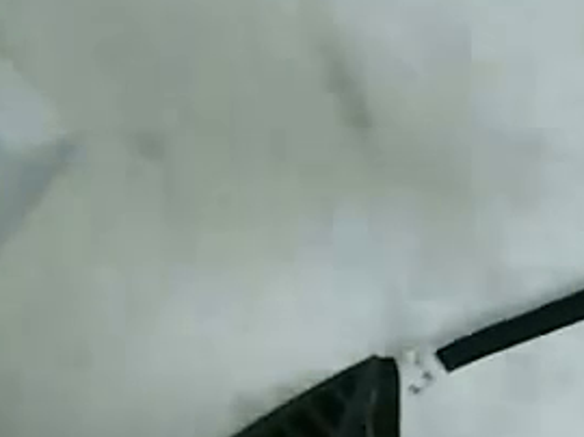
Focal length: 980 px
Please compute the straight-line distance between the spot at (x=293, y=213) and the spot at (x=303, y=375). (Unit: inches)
1.4
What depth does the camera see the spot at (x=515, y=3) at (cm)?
16.9
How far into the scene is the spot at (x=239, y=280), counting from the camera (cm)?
19.8
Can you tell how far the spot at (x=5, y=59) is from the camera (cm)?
19.9
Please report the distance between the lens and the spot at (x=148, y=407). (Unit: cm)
21.2
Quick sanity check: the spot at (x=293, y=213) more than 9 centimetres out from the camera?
yes
